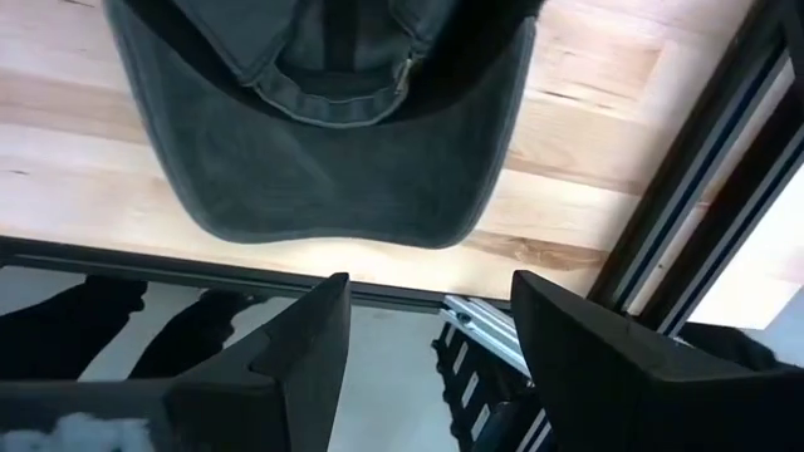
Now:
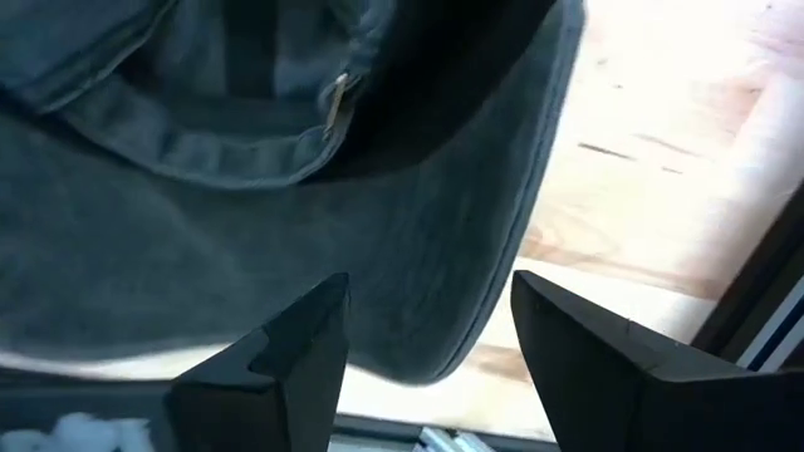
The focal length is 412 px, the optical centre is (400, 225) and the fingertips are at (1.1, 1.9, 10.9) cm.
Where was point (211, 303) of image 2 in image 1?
[314, 207]
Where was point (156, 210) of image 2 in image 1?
[289, 141]
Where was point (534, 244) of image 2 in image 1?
[518, 160]
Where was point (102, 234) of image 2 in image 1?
[260, 156]
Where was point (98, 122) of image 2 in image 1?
[268, 91]
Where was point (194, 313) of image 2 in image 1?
[303, 215]
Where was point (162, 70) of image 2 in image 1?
[289, 58]
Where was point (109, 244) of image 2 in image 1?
[263, 163]
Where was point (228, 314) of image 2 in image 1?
[324, 215]
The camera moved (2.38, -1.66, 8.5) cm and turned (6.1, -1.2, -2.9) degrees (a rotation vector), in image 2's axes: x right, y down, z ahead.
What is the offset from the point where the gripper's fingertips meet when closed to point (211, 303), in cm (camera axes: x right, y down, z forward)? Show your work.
Same point in image 1: (314, 207)
Lens distortion: small
Without the rotation = (314, 207) rotated by (-6.1, 1.2, 2.9) degrees = (323, 247)
Parallax in x = 323 - 211 = 112 px
Pixels from centre = 323 - 400 = -77 px
Depth = (focal length * move right - pixels from centre * move ahead) / parallax = (412 * 2.38 - (-77) * 8.5) / 112 = (980.56 - (-654.5)) / 112 = 1635.06 / 112 = 14.6 cm
Right of the camera = (x - centre x) * depth / focal length = (211 - 400) * 14.6 / 412 = -6.7 cm
Down from the camera = (y - centre y) * depth / focal length = (303 - 225) * 14.6 / 412 = 2.8 cm
From the fingertips = (right, down, depth) - fingertips = (-6.7, 2.8, 14.6) - (1.1, 1.9, 10.9) = (-7.8, 0.9, 3.7) cm
Between the fingers? no
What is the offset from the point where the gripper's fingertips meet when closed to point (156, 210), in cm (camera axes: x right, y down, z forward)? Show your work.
Same point in image 1: (289, 141)
Lens distortion: small
Without the rotation = (289, 141) rotated by (-6.1, 1.2, 2.9) degrees = (303, 181)
Parallax in x = 303 - 156 = 147 px
Pixels from centre = 303 - 400 = -97 px
Depth = (focal length * move right - pixels from centre * move ahead) / parallax = (412 * 2.38 - (-97) * 8.5) / 147 = (980.56 - (-824.5)) / 147 = 1805.06 / 147 = 12.3 cm
Right of the camera = (x - centre x) * depth / focal length = (156 - 400) * 12.3 / 412 = -7.3 cm
Down from the camera = (y - centre y) * depth / focal length = (210 - 225) * 12.3 / 412 = -0.4 cm
From the fingertips = (right, down, depth) - fingertips = (-7.3, -0.4, 12.3) - (1.1, 1.9, 10.9) = (-8.4, -2.3, 1.4) cm
Between the fingers? no
